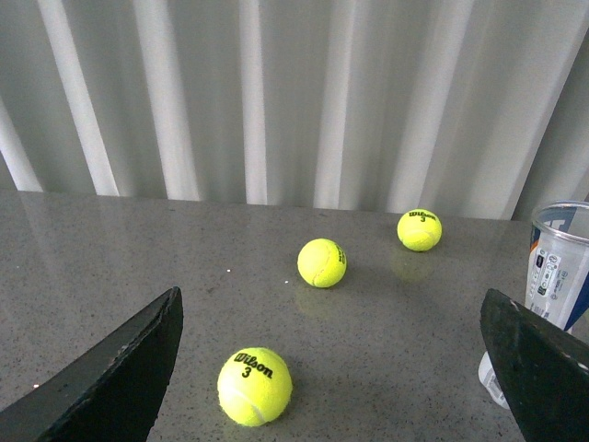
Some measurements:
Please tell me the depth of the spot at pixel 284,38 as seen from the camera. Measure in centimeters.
From where the picture was taken, the spot at pixel 284,38 is about 56.5 cm away.
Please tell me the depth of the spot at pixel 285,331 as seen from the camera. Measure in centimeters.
From where the picture was taken, the spot at pixel 285,331 is about 44.5 cm away.
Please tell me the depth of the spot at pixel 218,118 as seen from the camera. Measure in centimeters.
From where the picture was taken, the spot at pixel 218,118 is about 66.1 cm away.
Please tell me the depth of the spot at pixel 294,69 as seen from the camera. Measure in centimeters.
From where the picture was taken, the spot at pixel 294,69 is about 59.7 cm away.
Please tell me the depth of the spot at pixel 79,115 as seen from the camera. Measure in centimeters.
From where the picture was taken, the spot at pixel 79,115 is about 63.2 cm away.
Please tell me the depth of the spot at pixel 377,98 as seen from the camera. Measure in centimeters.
From where the picture was taken, the spot at pixel 377,98 is about 61.6 cm away.
